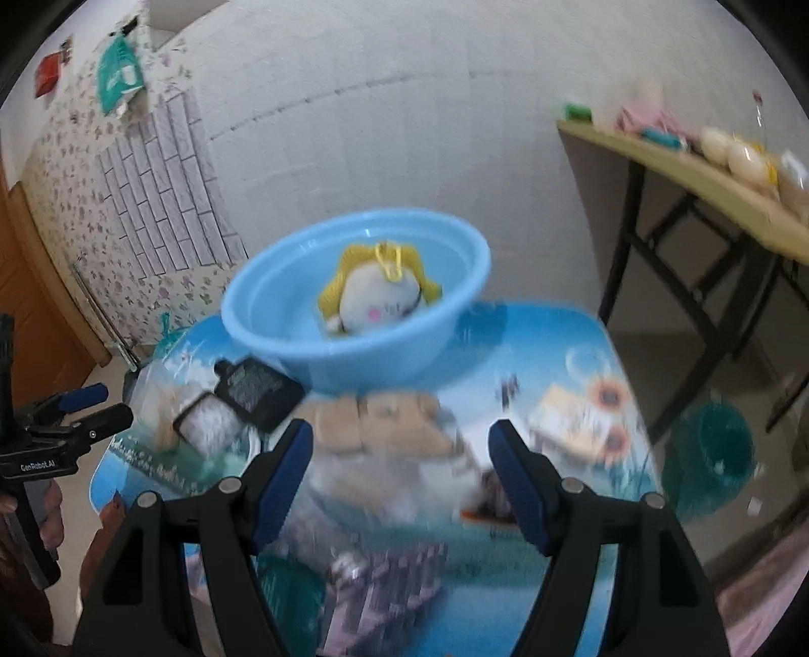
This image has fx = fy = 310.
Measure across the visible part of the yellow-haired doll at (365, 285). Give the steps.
True size: about 10.0 cm
Endpoints: (318, 299), (423, 269)
Size in pixels = sqrt((423 - 318)^2 + (299 - 269)^2) = 109 px
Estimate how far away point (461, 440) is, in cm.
20.4
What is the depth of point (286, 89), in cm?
51.5
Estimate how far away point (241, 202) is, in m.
0.737
